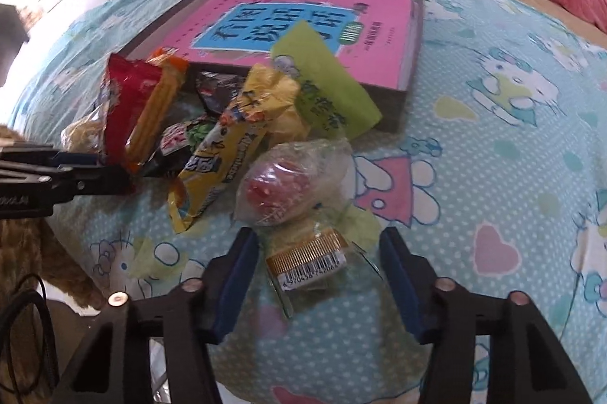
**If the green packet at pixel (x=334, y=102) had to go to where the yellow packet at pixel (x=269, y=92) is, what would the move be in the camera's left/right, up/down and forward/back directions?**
left: 3.4 centimetres / up: 0.0 centimetres / back: 2.2 centimetres

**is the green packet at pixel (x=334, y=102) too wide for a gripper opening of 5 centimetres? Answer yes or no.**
no

